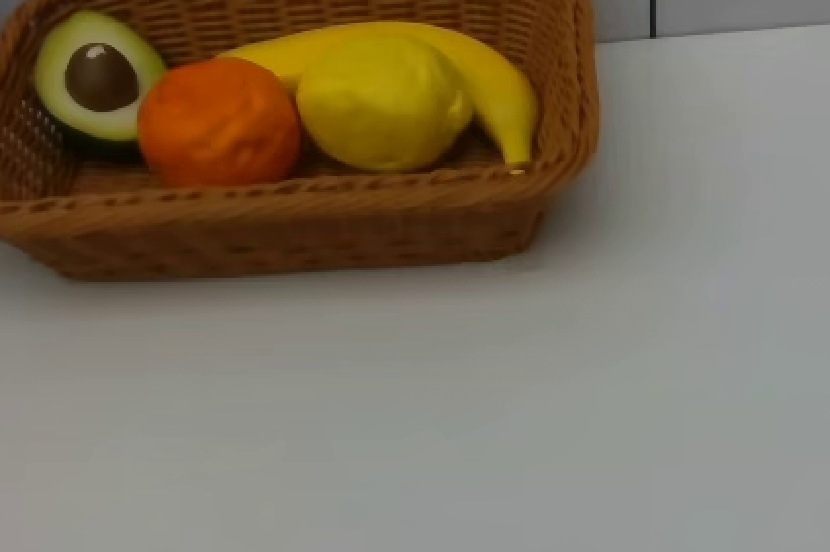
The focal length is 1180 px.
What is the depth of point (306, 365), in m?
0.521
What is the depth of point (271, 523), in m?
0.464
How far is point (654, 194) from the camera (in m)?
0.580
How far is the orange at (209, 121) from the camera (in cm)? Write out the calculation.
Physical size ~ 7.3 cm
Edges: (138, 121), (298, 121)
Size in pixels = 298 - 138 = 160 px
Depth = focal length * physical size / size in pixels = 1180 * 7.3 / 160 = 53.8 cm
